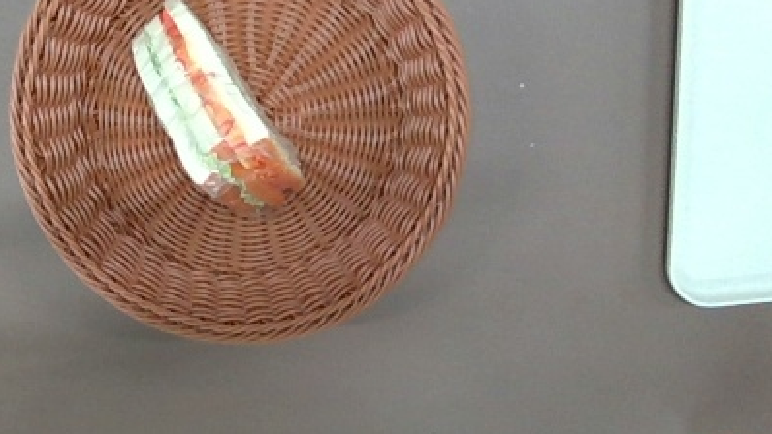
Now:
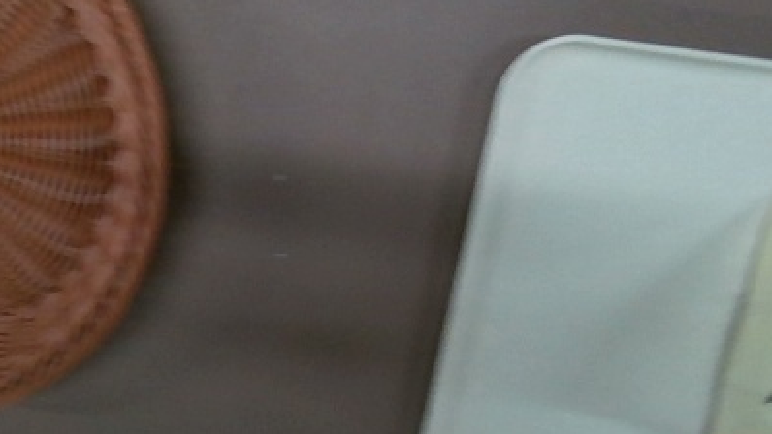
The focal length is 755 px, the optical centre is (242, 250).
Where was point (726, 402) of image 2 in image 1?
out of view
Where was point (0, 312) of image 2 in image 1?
[323, 247]
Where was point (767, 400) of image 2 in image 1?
out of view
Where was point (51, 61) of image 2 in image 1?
[339, 37]
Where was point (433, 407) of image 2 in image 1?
[672, 233]
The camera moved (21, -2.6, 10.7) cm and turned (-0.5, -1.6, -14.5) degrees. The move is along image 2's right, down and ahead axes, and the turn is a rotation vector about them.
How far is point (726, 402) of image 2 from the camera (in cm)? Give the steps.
Same point in image 1: out of view, so can't triangulate
Depth: about 39.6 cm
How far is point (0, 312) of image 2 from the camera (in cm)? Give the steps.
Same point in image 1: (323, 247)
Lens distortion: small
With the camera's turn undone = (323, 247) rotated by (0.5, 1.6, 14.5) degrees = (343, 264)
Shift in x = 343 - 0 = 343 px
Pixels from centre = 343 - 242 = 101 px
Depth = (focal length * move right - pixels from centre * move ahead) / shift = (755 * 21 - 101 * 10.7) / 343 = (15855 - 1080.7) / 343 = 14774.3 / 343 = 43.1 cm
